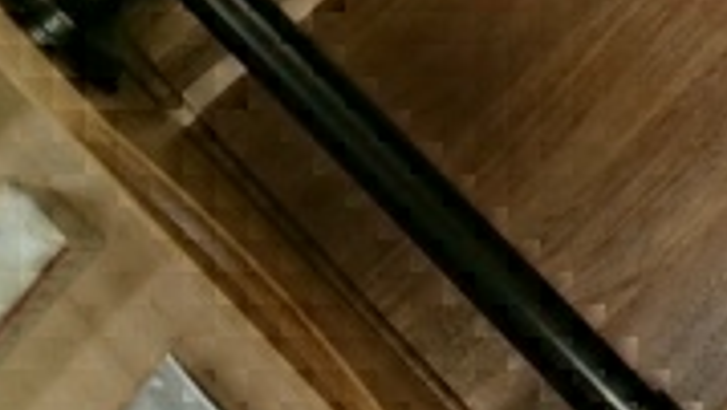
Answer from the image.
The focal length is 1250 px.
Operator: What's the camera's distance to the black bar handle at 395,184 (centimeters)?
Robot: 38.5cm
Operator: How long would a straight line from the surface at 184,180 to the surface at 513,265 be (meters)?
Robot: 0.104m
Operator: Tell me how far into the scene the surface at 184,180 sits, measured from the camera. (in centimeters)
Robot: 39.7cm
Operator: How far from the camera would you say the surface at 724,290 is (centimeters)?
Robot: 42.9cm
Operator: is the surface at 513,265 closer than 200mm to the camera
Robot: no
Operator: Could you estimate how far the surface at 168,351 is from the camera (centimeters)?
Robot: 44.9cm
